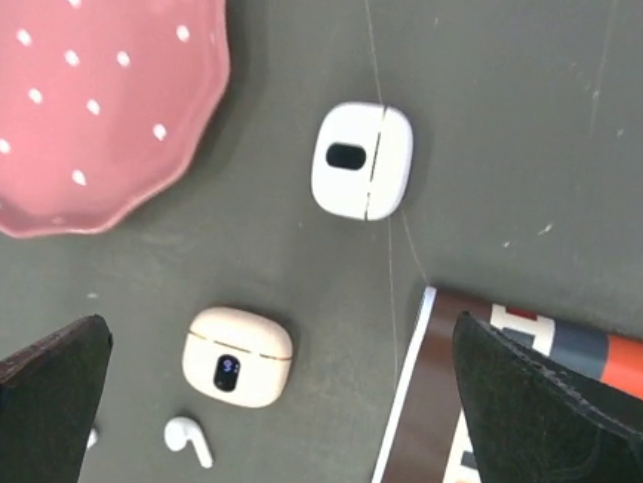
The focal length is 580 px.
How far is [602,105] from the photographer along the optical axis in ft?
0.900

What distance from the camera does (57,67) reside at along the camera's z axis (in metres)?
0.306

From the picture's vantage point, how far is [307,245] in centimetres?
29.6

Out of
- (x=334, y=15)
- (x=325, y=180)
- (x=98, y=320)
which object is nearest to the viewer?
(x=98, y=320)

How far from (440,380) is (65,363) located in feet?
0.670

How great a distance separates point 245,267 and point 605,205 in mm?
176

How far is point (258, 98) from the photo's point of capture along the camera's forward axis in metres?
0.299

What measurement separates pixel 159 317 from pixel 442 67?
0.635ft

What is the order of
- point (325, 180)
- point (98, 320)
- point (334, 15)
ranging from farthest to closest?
point (334, 15) → point (325, 180) → point (98, 320)

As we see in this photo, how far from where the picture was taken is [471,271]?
28.4 centimetres

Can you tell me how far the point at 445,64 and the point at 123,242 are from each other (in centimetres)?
19.0

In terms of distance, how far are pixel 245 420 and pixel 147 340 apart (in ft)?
0.223

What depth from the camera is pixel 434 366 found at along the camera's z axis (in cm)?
28.2

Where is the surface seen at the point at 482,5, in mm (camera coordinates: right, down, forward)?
(77, -113, 282)

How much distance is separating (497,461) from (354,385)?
0.581 feet

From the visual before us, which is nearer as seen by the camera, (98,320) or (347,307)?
(98,320)

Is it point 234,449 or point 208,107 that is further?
point 234,449

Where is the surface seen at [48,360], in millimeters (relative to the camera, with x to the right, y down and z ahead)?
(-52, 23, 108)

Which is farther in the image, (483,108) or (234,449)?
(234,449)

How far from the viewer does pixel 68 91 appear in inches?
12.02

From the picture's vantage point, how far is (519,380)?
0.108m

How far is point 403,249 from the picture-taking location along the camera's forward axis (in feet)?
0.946

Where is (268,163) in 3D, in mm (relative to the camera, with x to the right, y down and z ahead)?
(-27, -40, 298)
